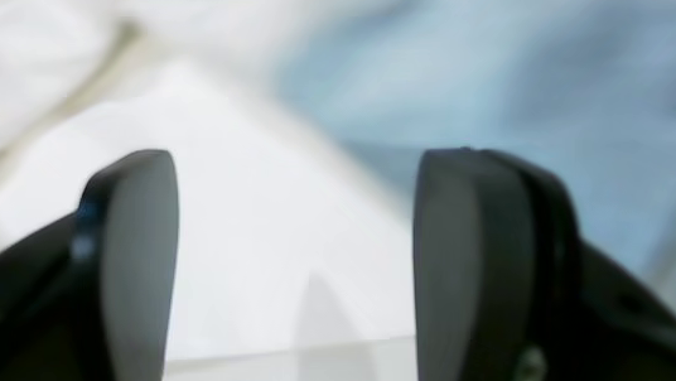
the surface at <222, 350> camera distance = 19.9 cm.
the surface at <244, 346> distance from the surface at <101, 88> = 9.7 cm.
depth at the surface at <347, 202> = 18.8 cm.
